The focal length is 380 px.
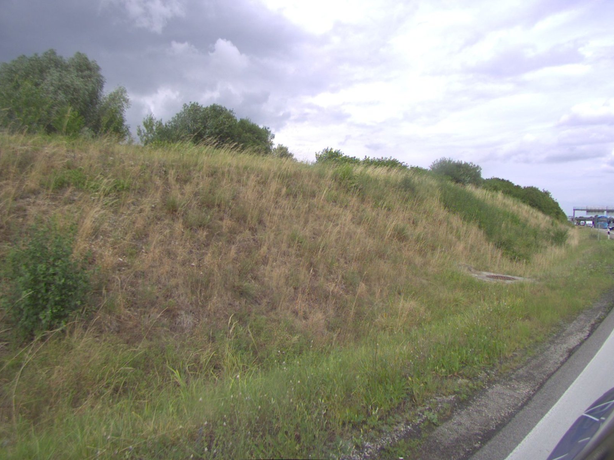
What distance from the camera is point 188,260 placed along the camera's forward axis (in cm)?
668

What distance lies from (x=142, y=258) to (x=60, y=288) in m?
1.83

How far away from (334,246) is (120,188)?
4947mm

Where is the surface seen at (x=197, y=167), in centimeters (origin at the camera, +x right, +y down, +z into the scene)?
(-286, -158, 980)

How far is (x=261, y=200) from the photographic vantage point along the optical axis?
9800mm

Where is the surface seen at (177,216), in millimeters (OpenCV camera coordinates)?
(-2592, -267, 7528)

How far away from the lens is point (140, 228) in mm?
6703

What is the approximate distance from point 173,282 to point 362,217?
281 inches

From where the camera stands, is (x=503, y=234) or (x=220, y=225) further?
(x=503, y=234)

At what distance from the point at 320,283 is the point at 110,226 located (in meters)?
4.06

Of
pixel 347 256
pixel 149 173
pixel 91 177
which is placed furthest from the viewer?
pixel 347 256

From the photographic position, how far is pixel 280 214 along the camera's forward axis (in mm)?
9625

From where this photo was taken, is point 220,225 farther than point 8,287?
Yes

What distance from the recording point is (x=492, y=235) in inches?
725

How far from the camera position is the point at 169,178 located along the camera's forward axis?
859 centimetres

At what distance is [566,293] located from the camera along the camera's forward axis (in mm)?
8239

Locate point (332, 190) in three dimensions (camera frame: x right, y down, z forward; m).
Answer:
(0.81, -1.23, 12.42)

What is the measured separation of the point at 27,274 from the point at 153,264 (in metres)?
2.23

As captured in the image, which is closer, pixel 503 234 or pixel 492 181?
pixel 503 234

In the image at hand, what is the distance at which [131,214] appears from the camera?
6.80m

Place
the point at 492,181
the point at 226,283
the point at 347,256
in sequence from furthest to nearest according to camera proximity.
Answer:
the point at 492,181, the point at 347,256, the point at 226,283

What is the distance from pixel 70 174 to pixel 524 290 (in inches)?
368

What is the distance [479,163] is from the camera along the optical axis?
62826 mm
